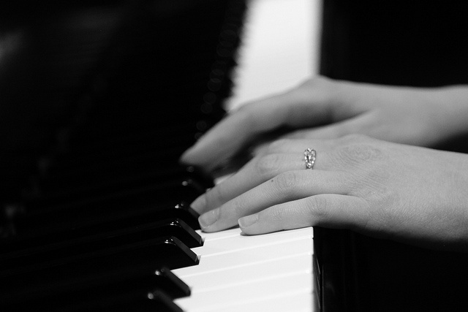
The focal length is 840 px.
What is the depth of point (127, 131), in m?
0.432
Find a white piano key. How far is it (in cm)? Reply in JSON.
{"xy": [248, 254], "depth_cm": 31.1}
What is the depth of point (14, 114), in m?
0.383
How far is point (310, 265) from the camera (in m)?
0.296
